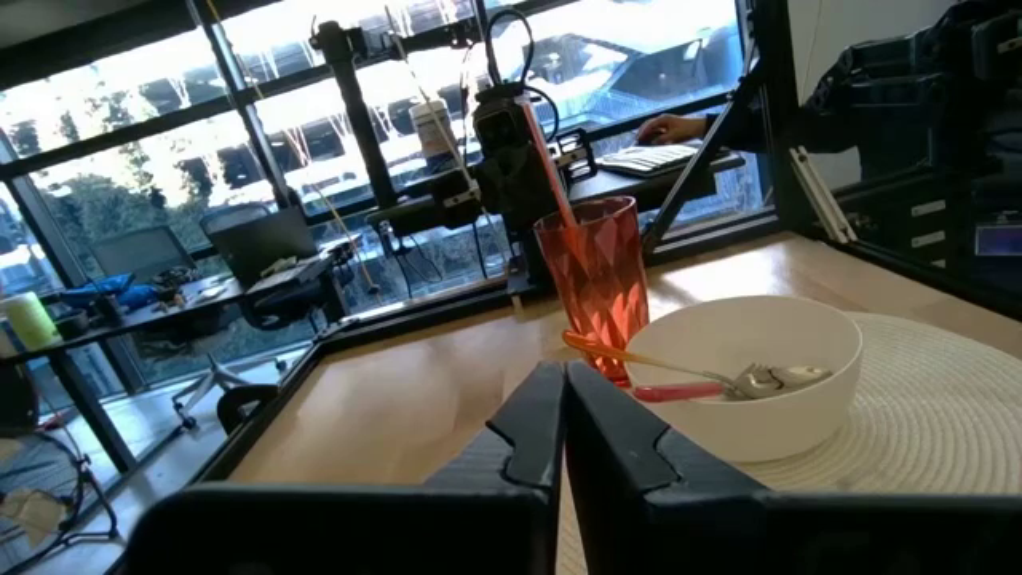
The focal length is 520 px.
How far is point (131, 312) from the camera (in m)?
2.408
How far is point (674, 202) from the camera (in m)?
0.732
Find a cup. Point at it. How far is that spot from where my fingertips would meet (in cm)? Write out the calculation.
Where the fingertips would meet: at (563, 382), depth ≈ 11.0 cm
Cup: at (591, 249), depth ≈ 43.4 cm
Forward = object depth - fingertip depth = 43.4 - 11.0 = 32.4 cm
Right of the fingertips ≈ 5.4 cm
Down from the fingertips ≈ -5.5 cm
Distance = √(forward² + right² + down²) = √(32.4² + 5.4² + (-5.5)²) = 33.3 cm
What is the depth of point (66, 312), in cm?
237.9
